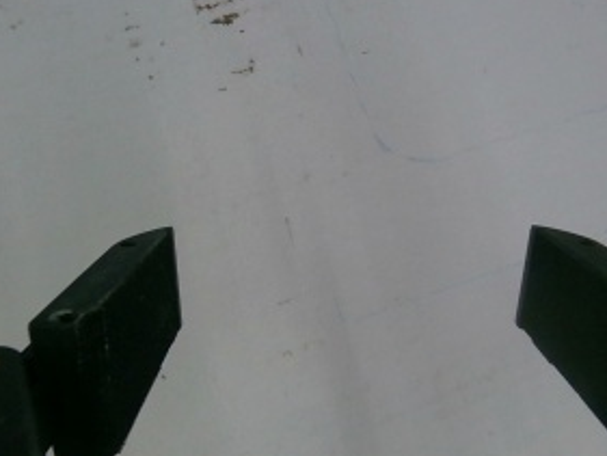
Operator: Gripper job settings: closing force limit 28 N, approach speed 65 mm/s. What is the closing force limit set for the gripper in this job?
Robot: The closing force limit is 28 N.
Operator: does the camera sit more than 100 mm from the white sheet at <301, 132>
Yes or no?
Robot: yes
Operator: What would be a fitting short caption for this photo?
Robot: Open gripper over a bare, marked surface
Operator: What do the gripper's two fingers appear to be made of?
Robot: They appear to be made of dark plastic or painted metal.
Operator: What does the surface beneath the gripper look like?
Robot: It is a pale, whitish-grey flat surface with brown specks and faint blue lines.
